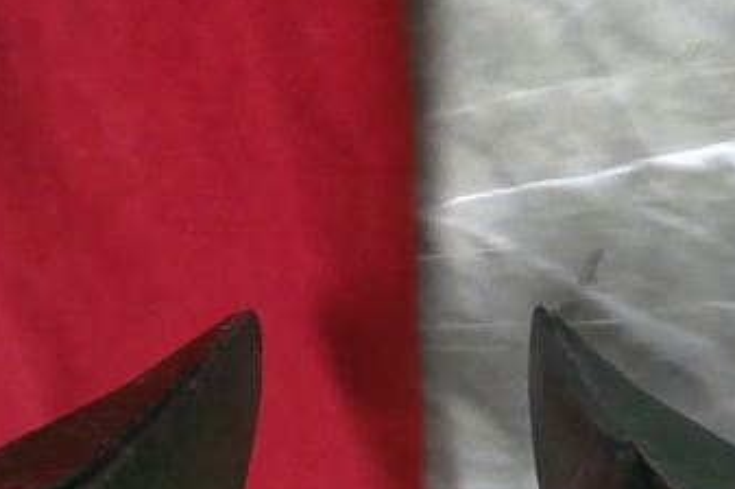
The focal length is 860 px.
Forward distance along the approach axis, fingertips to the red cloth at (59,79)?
About 5.3cm along the axis.
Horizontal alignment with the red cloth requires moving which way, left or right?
I'd say left.
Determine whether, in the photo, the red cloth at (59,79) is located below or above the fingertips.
The red cloth at (59,79) appears above the fingertips in the photo.
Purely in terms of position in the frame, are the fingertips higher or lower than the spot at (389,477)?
In the frame, the fingertips appear higher than the spot at (389,477).
